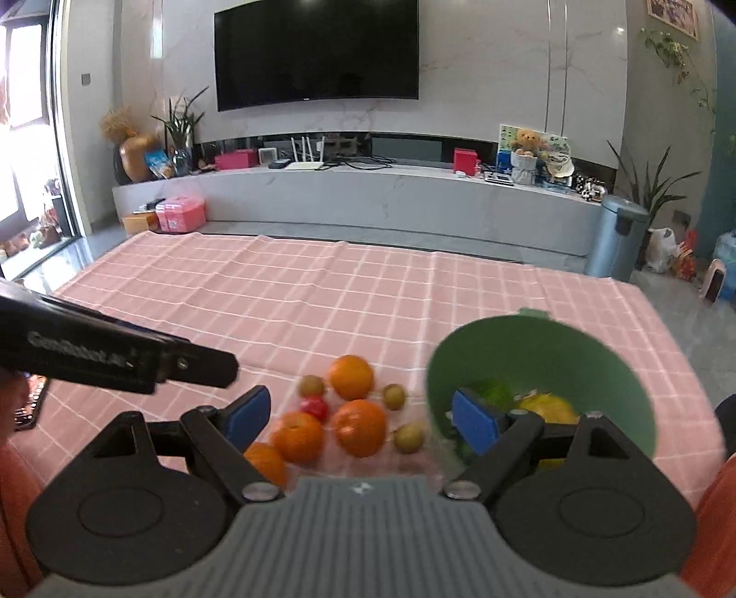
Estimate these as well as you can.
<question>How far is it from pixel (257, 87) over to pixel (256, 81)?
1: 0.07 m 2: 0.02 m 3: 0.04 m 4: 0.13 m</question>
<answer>3: 0.04 m</answer>
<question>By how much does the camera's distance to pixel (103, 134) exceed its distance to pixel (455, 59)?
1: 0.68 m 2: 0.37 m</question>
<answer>2: 0.37 m</answer>
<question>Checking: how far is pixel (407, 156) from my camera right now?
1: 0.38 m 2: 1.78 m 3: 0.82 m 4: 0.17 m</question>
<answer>2: 1.78 m</answer>
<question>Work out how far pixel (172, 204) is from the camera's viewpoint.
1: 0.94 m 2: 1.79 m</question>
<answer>2: 1.79 m</answer>
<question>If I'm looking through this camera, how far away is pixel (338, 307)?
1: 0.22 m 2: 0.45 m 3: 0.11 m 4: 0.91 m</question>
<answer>2: 0.45 m</answer>
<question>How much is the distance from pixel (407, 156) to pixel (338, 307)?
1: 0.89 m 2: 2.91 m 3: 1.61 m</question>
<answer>3: 1.61 m</answer>
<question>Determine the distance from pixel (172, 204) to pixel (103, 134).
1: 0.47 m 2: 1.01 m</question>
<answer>2: 1.01 m</answer>
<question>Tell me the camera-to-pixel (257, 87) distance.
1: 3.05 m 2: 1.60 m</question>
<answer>2: 1.60 m</answer>
